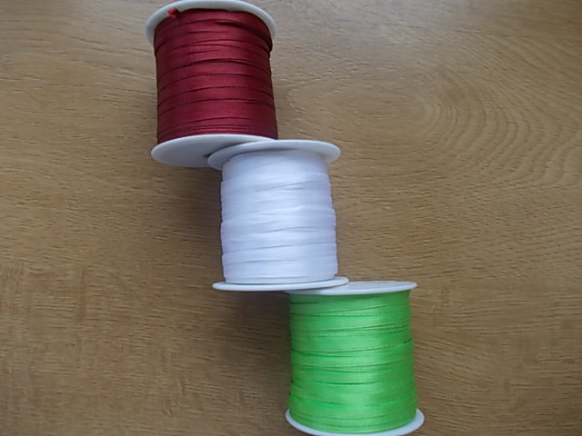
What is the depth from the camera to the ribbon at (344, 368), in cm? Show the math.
Edges: (351, 283), (351, 435)
Actual size across the view ≈ 6.1 cm
Size in the image = 435 - 283 = 152 px
Focal length ≈ 470 px
Depth = focal length × actual size / size in the image = 470 × 6.1 / 152 = 18.9 cm
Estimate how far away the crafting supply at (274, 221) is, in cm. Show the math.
Edges: (276, 140), (276, 285)
Actual size across the view ≈ 5.8 cm
Size in the image = 285 - 140 = 145 px
Depth = focal length × actual size / size in the image = 470 × 5.8 / 145 = 18.8 cm
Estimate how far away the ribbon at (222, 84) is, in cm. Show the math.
Edges: (215, 9), (215, 134)
Actual size across the view ≈ 5.1 cm
Size in the image = 134 - 9 = 125 px
Depth = focal length × actual size / size in the image = 470 × 5.1 / 125 = 19.2 cm
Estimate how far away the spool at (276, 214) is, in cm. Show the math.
Edges: (276, 140), (276, 290)
Actual size across the view ≈ 6.0 cm
Size in the image = 290 - 140 = 150 px
Depth = focal length × actual size / size in the image = 470 × 6.0 / 150 = 18.8 cm
